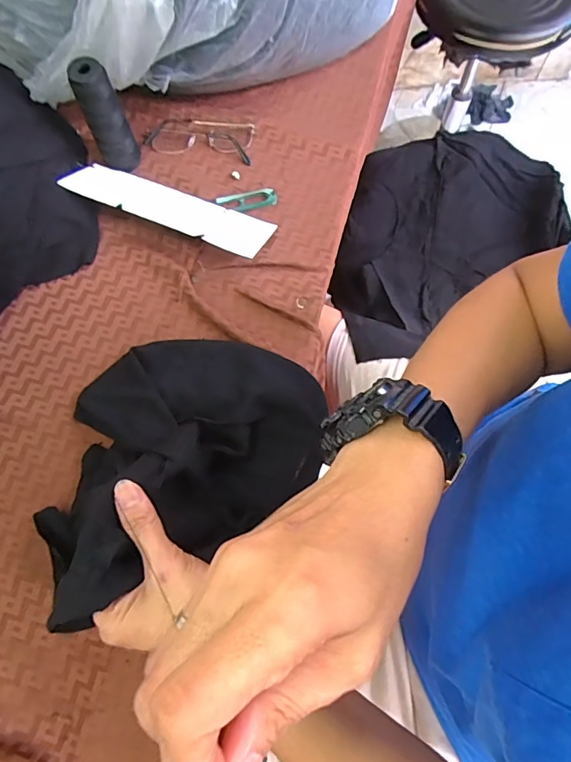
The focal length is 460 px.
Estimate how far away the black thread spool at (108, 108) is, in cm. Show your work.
Edge pixels: (79, 57), (130, 172)
Actual size ~ 13.3 cm
Size in pixels = sqrt((130 - 79)**2 + (172 - 57)**2) = 126 px
Distance = focal length * actual size / size in pixels = 460 * 13.3 / 126 = 48.6 cm
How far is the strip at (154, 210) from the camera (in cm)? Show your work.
Edge pixels: (71, 174), (266, 243)
Actual size ~ 22.8 cm
Size in pixels = sqrt((266 - 71)**2 + (243 - 174)**2) = 207 px
Distance = focal length * actual size / size in pixels = 460 * 22.8 / 207 = 50.7 cm
